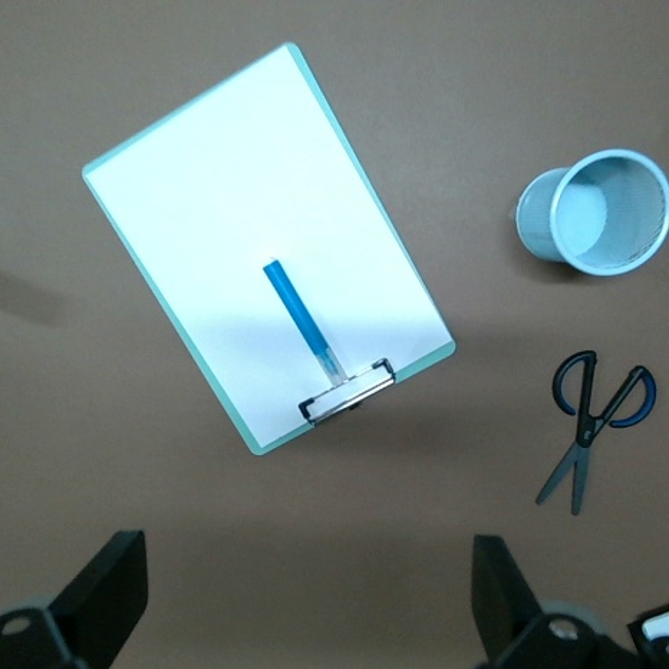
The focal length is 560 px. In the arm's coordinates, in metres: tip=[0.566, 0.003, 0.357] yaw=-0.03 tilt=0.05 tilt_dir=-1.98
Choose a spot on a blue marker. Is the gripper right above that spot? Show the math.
Blue marker: at (276, 273)
Going straight down, the gripper lands at: (342, 349)
Error right in the picture ≈ -0.057 m
Error up in the picture ≈ 0.071 m
Picture right, in the arm's axes = (cos(yaw), sin(yaw)) = (cos(-0.03), sin(-0.03)) = (1.000, -0.030)
Picture up, in the arm's axes = (-sin(yaw), cos(yaw)) = (0.030, 1.000)
Move = error right * picture right + error up * picture up = -0.057 * (1.000, -0.030) + 0.071 * (0.030, 1.000) = (-0.055, 0.073) m
New position = tip + move = (0.566, 0.003) + (-0.055, 0.073) = (0.511, 0.076) m
Length of the move = sqrt((-0.055)^2 + 0.073^2) = 0.091 m
Lined up (within 0.02 m)? 0.091 >= 0.02, so no
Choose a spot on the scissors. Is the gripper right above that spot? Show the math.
Scissors: at (592, 424)
Going straight down, the gripper lands at: (342, 349)
Error right in the picture ≈ 0.237 m
Error up in the picture ≈ -0.075 m
Picture right, in the arm's axes = (cos(yaw), sin(yaw)) = (cos(-0.03), sin(-0.03)) = (1.000, -0.030)
Picture up, in the arm's axes = (-sin(yaw), cos(yaw)) = (0.030, 1.000)
Move = error right * picture right + error up * picture up = 0.237 * (1.000, -0.030) + (-0.075) * (0.030, 1.000) = (0.235, -0.082) m
New position = tip + move = (0.566, 0.003) + (0.235, -0.082) = (0.801, -0.079) m
Length of the move = sqrt(0.235^2 + (-0.082)^2) = 0.249 m
Lined up (within 0.02 m)? 0.249 >= 0.02, so no
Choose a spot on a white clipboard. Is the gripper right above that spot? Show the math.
White clipboard: at (247, 178)
Going straight down, the gripper lands at: (342, 349)
Error right in the picture ≈ -0.082 m
Error up in the picture ≈ 0.156 m
Picture right, in the arm's axes = (cos(yaw), sin(yaw)) = (cos(-0.03), sin(-0.03)) = (1.000, -0.030)
Picture up, in the arm's axes = (-sin(yaw), cos(yaw)) = (0.030, 1.000)
Move = error right * picture right + error up * picture up = -0.082 * (1.000, -0.030) + 0.156 * (0.030, 1.000) = (-0.077, 0.158) m
New position = tip + move = (0.566, 0.003) + (-0.077, 0.158) = (0.489, 0.161) m
Length of the move = sqrt((-0.077)^2 + 0.158^2) = 0.176 m
Lined up (within 0.02 m)? 0.176 >= 0.02, so no
